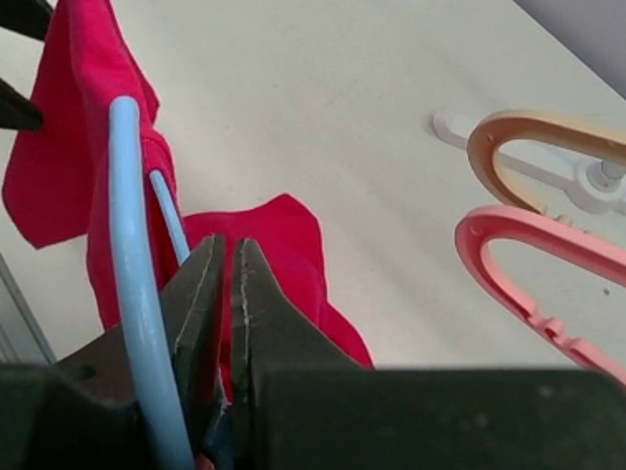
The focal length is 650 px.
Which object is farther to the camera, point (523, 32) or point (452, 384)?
point (523, 32)

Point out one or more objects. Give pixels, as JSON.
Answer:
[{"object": "hanger", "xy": [132, 271]}, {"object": "t-shirt", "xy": [82, 105]}]

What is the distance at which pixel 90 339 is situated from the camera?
57.9cm

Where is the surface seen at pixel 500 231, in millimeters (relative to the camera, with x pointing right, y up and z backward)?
(86, 2, -309)

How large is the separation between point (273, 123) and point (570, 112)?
35.5 cm

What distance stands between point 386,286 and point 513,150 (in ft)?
0.72

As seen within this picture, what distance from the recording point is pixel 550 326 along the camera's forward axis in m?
0.35

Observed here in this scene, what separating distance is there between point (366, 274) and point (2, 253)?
1.155ft

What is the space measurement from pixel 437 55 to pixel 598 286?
12.65 inches

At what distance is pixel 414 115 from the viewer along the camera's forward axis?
74.7 centimetres

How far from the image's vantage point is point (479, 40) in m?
0.82

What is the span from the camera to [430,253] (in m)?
0.67

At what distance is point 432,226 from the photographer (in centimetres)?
68.7

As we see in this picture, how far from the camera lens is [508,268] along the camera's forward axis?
2.226 ft

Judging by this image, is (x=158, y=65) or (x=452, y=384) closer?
(x=452, y=384)

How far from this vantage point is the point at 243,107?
71.8cm

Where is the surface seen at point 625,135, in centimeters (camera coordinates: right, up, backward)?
(14.1, 4.6, -30.4)

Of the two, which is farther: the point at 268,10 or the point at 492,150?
the point at 268,10
